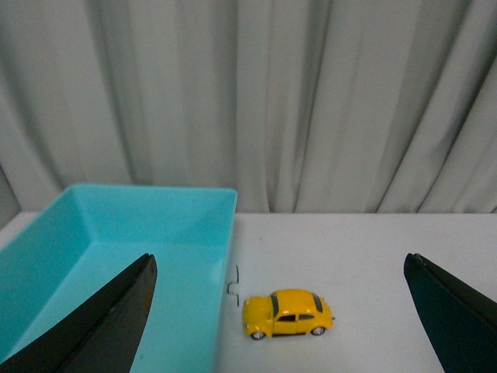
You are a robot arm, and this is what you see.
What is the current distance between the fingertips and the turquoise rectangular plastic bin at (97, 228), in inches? 17.7
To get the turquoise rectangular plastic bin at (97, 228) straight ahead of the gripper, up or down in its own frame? down
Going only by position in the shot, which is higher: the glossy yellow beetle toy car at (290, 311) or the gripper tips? the gripper tips
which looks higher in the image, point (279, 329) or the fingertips the fingertips
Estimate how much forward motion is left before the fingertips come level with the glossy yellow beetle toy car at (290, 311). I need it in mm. 154
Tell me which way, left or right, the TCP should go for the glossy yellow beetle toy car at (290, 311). right
